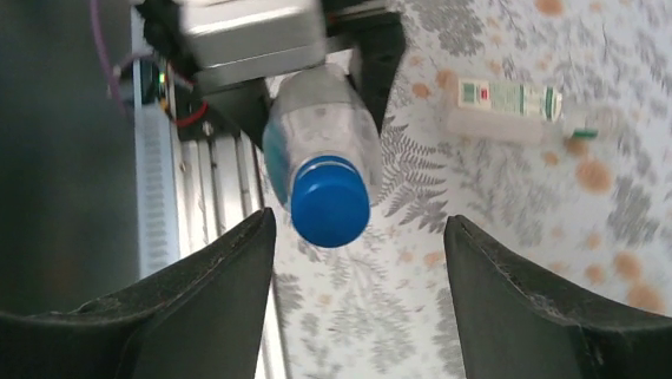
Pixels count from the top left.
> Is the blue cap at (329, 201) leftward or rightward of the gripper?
Left
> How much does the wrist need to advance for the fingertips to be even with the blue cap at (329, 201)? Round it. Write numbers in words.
Two centimetres
